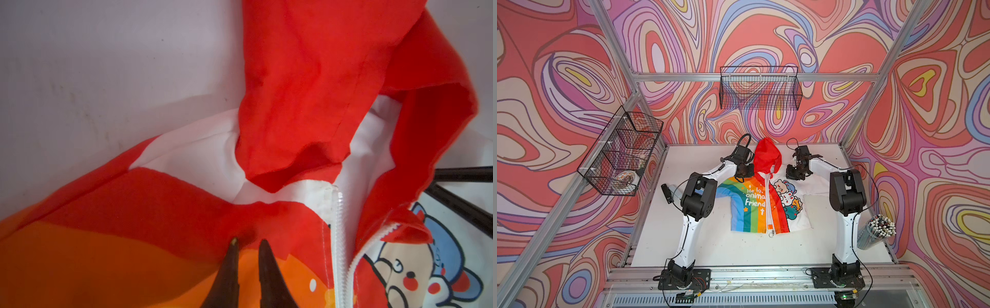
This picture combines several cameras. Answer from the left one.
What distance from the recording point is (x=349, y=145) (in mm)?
140

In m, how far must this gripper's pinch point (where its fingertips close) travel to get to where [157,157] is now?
0.069

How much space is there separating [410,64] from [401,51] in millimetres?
14

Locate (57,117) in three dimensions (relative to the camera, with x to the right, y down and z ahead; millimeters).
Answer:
(-98, -16, 89)

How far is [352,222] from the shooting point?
0.154 m

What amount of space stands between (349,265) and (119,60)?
0.222 meters

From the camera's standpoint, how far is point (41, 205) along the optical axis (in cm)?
8.0

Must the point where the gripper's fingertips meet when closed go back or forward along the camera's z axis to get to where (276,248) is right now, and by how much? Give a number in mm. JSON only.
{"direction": "forward", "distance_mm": 23}

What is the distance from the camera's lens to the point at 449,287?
17.7cm

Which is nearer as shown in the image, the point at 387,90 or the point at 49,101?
the point at 49,101

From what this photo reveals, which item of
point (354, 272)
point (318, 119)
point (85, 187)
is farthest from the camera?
point (354, 272)

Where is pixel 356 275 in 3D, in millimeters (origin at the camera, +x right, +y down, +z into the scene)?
(99, 105, 155)

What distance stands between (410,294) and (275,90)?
229 millimetres

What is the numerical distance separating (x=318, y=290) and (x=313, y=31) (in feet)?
0.603

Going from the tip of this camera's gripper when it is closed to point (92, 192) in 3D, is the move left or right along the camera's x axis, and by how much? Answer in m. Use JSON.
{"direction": "left", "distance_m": 0.077}

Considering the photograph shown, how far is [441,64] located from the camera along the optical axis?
11.9 centimetres

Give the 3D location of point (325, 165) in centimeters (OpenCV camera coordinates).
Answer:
(6.0, 1.0, 13.1)

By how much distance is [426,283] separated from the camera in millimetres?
174

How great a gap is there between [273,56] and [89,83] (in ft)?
0.345

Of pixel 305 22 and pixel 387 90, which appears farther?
pixel 387 90

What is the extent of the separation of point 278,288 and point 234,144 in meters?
0.071

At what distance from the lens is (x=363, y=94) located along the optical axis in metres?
0.136

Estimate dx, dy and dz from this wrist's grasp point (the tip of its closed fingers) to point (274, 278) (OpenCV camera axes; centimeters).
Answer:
(1.1, -0.4, -2.8)

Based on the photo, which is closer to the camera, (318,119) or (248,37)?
(248,37)

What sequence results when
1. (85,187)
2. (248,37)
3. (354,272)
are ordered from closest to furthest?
1. (85,187)
2. (248,37)
3. (354,272)

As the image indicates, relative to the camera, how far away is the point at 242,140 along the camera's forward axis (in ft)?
0.355

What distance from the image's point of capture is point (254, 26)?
0.104m
